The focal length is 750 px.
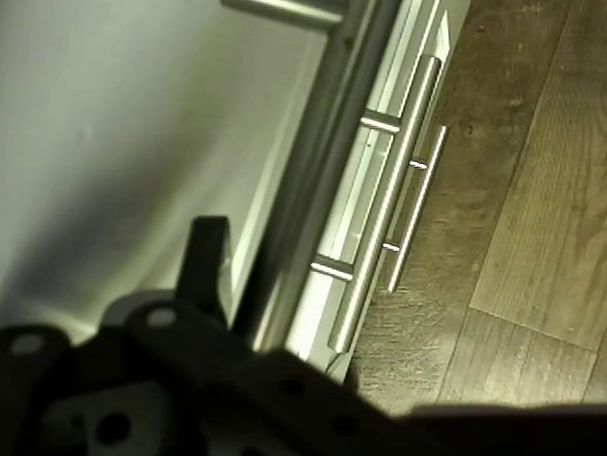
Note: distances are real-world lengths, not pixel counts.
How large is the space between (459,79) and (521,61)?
7.5cm

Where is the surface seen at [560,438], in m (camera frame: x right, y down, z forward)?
(0.031, 0.026, 0.094)

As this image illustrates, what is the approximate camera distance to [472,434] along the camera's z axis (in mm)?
94

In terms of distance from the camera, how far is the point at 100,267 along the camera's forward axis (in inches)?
5.53

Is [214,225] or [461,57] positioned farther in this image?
[461,57]

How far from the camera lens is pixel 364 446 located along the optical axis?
0.083m

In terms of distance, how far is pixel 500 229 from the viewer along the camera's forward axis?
0.894 metres

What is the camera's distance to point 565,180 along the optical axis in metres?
0.874

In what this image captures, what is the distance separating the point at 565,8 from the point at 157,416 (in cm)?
86.8

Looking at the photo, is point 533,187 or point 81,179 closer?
point 81,179

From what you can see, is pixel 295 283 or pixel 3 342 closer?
pixel 3 342

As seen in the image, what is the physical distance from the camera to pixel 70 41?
10.3cm

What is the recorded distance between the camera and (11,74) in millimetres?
94

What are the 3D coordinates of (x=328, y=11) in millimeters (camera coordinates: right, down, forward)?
(5, -41, 141)

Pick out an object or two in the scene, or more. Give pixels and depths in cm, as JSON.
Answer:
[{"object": "steel bar handle", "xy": [346, 32], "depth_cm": 13.9}]

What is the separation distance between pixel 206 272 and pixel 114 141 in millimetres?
28

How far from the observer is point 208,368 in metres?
0.101

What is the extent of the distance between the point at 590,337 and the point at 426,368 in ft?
0.629
